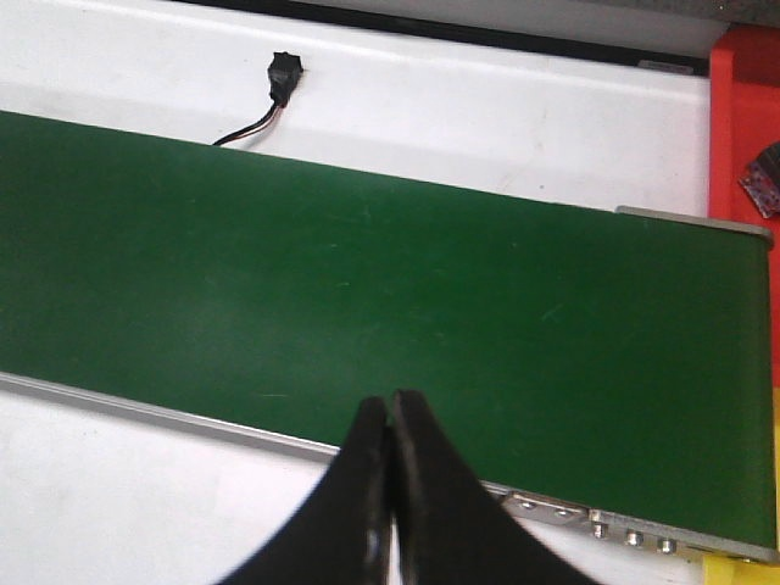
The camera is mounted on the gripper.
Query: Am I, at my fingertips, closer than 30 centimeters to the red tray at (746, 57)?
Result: no
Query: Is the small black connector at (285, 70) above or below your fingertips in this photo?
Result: above
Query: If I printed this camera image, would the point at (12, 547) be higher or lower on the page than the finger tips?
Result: lower
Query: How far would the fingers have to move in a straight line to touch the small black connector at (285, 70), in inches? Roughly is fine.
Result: 15 inches
